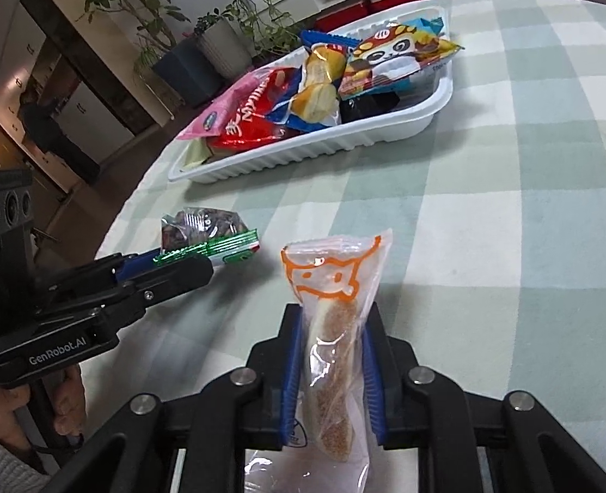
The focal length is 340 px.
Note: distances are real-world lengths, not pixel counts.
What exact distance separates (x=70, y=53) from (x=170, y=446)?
369.1 cm

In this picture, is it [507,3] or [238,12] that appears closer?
[507,3]

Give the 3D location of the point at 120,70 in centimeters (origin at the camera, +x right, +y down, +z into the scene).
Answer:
(-167.5, -153.5, 235.6)

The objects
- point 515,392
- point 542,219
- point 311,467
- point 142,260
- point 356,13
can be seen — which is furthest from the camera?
point 356,13

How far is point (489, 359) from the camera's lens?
0.348 feet

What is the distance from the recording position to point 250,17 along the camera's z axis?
5.649 ft

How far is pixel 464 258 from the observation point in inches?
5.31

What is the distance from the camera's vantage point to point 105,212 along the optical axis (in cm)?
237.4

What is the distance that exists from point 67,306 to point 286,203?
155 mm

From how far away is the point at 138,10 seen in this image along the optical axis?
6.277 ft

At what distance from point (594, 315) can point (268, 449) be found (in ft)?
0.40

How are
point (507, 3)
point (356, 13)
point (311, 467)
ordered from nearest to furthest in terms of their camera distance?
1. point (311, 467)
2. point (507, 3)
3. point (356, 13)

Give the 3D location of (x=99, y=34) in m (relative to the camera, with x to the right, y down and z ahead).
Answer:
(-1.853, -1.813, 2.084)

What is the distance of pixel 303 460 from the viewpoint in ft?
0.30

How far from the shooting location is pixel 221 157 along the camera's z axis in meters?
0.28

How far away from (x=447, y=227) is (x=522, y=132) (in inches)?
3.07

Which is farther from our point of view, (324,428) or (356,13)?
(356,13)

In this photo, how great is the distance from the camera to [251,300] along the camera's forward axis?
193mm

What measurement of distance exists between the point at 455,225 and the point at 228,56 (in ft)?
7.89

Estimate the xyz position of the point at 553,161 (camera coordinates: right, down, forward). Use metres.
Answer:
(0.128, -0.042, 0.131)

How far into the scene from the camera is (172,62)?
81.92 inches

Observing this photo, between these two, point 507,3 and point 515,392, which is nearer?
point 515,392

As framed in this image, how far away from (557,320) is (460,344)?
4.1cm
